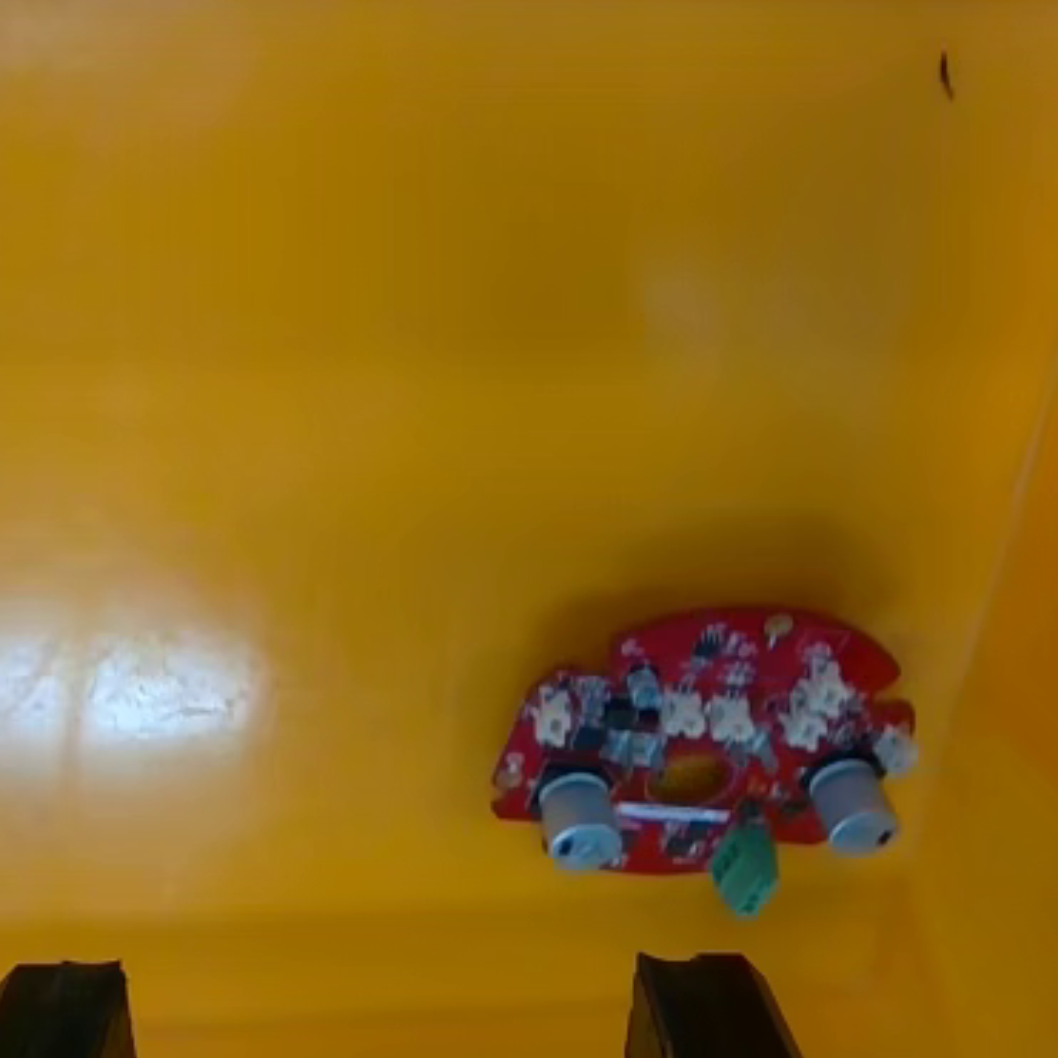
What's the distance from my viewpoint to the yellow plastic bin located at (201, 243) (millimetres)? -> The camera is 200 mm from the yellow plastic bin located at (201, 243).
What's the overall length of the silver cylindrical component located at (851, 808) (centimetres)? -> About 2.2 cm, I think.
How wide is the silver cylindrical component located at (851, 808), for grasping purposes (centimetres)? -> It measures about 1.5 cm.
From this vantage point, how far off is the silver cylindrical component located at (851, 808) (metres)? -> 0.250 m or so.
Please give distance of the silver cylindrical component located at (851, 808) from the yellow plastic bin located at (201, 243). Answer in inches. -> Approximately 7.3 in.
